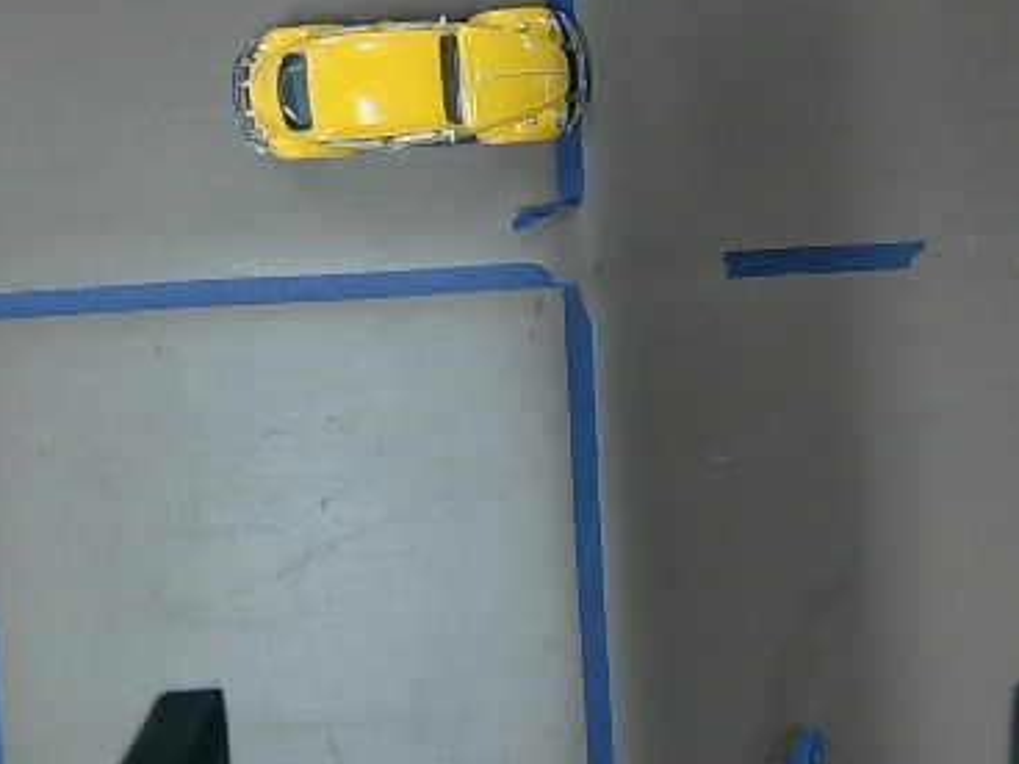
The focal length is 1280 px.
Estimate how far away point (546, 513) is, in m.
0.50
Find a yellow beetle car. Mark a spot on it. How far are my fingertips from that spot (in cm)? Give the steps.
Where the fingertips would meet: pixel (626, 700), depth ~ 16.0 cm
Yellow beetle car: pixel (499, 76), depth ~ 44.8 cm
Forward = object depth - fingertip depth = 44.8 - 16.0 = 28.8 cm
Right of the fingertips ~ -2.3 cm
Down from the fingertips ~ -11.4 cm
Straight-line distance = sqrt(forward**2 + right**2 + down**2) = sqrt(28.8**2 + (-2.3)**2 + (-11.4)**2) = 31.1 cm
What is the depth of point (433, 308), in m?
0.49
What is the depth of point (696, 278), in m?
0.49
